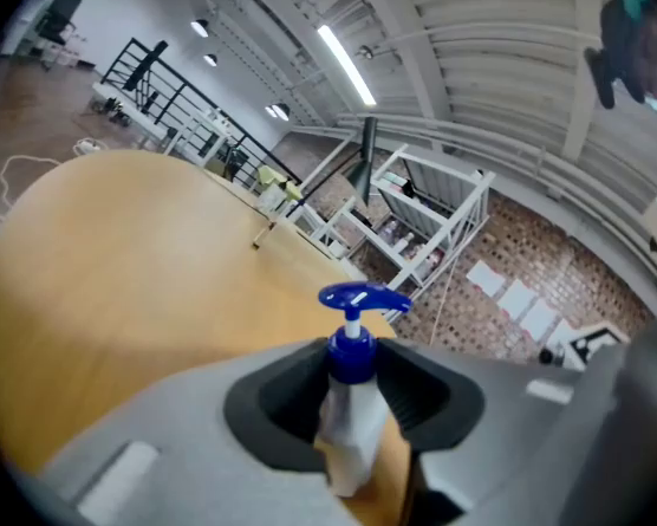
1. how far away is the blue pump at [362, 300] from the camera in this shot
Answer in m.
around 0.081 m
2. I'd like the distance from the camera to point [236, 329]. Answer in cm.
around 21.0 cm
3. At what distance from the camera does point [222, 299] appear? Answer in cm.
around 22.7 cm
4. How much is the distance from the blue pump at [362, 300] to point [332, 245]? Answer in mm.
around 1598 mm
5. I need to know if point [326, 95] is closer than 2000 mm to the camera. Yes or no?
no
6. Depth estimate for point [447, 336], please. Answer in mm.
around 1227 mm
